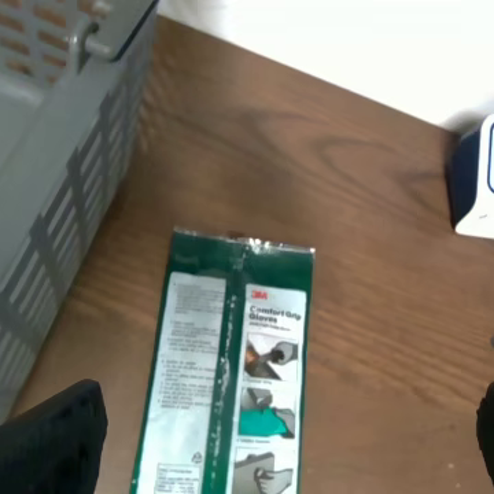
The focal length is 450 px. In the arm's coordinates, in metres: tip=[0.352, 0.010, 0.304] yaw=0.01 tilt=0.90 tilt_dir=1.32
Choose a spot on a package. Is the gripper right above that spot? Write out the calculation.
Package: at (220, 439)
Spot straight below the gripper: (169, 429)
Gap right in the image ≈ 0.043 m
Gap up in the image ≈ -0.007 m
Image right, in the arm's axes = (cos(yaw), sin(yaw)) = (cos(0.01), sin(0.01)) = (1.000, 0.010)
Image up, in the arm's axes = (-sin(yaw), cos(yaw)) = (-0.010, 1.000)
Move = gap right × image right + gap up × image up = 0.043 × (1.000, 0.010) + (-0.007) × (-0.010, 1.000) = (0.043, -0.007) m
New position = tip + move = (0.352, 0.010) + (0.043, -0.007) = (0.395, 0.003) m
Length of the move = √(0.043² + (-0.007)²) = 0.044 m
Lined up (within 0.02 m)? 0.044 ≥ 0.02, so no
